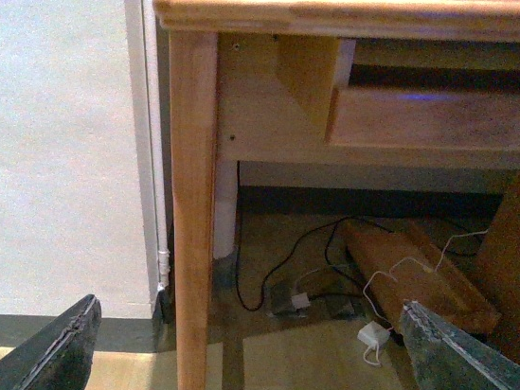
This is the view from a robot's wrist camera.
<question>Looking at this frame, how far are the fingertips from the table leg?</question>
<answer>291 mm.</answer>
